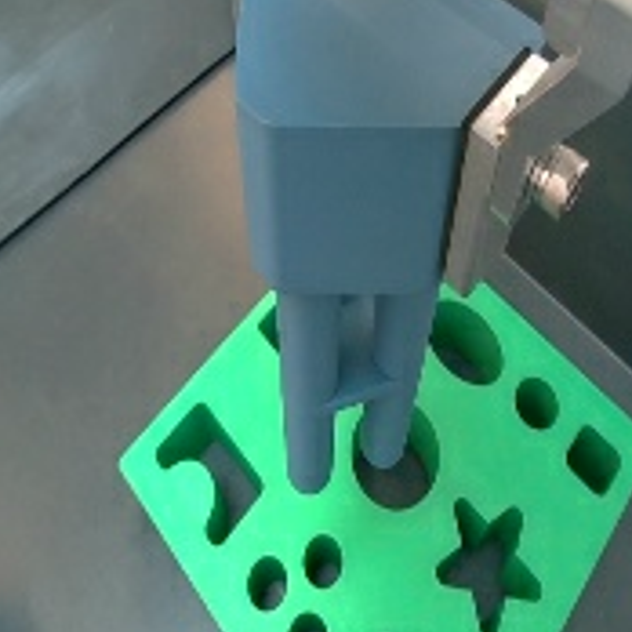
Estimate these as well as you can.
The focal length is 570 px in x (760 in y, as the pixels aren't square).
Tell me how far it is between the spot at (252, 368) and the spot at (161, 114).
(a) 25.6 cm (b) 17.4 cm
(a)
what depth is the spot at (161, 114) at
(a) 31.1 cm (b) 53.1 cm (c) 90.6 cm
(b)
For the spot at (325, 521) and the spot at (481, 379), whose distance to the camera is larger?
(a) the spot at (325, 521) (b) the spot at (481, 379)
(b)
How far are the spot at (277, 630) and the spot at (401, 495) from each other?
(a) 11.0 cm (b) 22.4 cm
(a)
Kindly provide the distance between the spot at (325, 521) and the spot at (510, 168).
(a) 9.0 cm (b) 12.6 cm (c) 24.7 cm (d) 17.6 cm
(c)
